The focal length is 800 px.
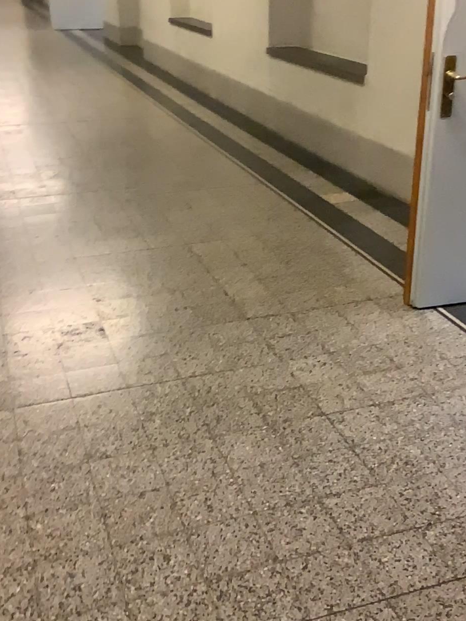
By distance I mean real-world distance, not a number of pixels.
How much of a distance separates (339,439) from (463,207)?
51.7 inches

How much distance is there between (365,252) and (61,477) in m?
2.20

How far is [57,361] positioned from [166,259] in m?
1.10

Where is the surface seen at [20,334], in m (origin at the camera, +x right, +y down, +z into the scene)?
(-0.87, 0.10, 3.28)

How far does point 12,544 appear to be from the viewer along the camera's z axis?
215 centimetres

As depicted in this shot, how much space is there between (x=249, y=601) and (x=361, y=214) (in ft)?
9.76

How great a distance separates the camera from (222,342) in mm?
3213

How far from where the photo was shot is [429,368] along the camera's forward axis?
9.90 feet

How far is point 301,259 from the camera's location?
13.2 ft

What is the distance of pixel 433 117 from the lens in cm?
315

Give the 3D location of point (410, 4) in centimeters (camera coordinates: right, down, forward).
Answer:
(100, -171, 438)

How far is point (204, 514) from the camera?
2.26 m

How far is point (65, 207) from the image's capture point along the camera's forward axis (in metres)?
4.74

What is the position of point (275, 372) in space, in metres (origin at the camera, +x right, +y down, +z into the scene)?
(0.16, 0.23, 2.99)

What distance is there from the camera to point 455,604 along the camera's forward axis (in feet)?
6.40

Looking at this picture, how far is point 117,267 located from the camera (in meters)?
3.94

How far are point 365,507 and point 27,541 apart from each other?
929 millimetres
